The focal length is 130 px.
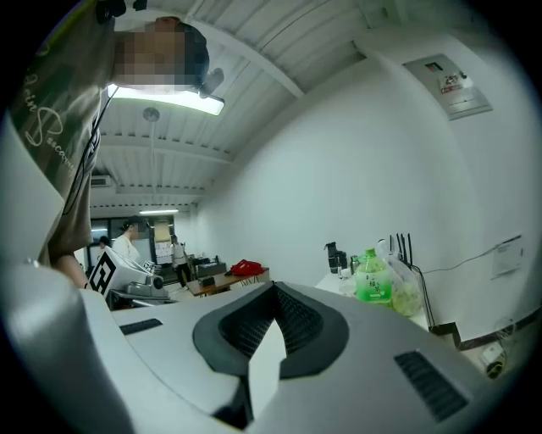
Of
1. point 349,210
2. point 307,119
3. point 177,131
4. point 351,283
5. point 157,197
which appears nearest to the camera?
point 351,283

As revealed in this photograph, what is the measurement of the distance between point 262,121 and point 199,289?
7.934 feet

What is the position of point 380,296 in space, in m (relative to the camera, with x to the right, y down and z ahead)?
(0.305, 0.217, 0.265)

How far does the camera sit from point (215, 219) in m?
2.943

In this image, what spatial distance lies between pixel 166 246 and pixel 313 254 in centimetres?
521.3

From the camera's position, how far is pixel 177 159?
2.082m

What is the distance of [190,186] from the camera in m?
3.250

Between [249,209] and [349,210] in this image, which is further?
[249,209]

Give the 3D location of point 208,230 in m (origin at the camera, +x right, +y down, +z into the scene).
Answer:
(-1.786, 0.313, 3.334)

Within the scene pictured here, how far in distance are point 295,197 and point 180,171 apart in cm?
278.1

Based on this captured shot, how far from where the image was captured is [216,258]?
3.016 metres

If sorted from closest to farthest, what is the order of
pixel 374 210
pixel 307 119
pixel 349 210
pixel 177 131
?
pixel 374 210 → pixel 349 210 → pixel 307 119 → pixel 177 131

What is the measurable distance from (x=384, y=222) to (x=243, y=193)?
1.912m

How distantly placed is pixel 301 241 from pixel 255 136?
1.739 meters

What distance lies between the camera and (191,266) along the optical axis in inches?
132.72

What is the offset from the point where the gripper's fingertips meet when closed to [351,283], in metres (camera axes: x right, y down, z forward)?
(0.272, 0.163, 0.261)

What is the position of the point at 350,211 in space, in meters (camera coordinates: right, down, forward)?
(0.650, -0.070, 0.978)

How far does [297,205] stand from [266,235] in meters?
0.636

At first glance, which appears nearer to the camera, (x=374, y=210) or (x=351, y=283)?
(x=351, y=283)

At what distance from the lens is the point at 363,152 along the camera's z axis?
2.795ft

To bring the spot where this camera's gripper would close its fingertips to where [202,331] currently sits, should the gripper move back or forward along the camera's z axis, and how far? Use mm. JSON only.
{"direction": "back", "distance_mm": 64}

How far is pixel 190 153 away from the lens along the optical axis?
1806 mm

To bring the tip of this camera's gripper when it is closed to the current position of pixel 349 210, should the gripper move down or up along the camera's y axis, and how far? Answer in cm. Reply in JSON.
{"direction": "up", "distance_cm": 13.0}

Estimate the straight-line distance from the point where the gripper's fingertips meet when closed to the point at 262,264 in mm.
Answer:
1817

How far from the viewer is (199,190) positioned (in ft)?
11.692

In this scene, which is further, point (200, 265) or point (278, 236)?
point (200, 265)

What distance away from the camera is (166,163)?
2052mm
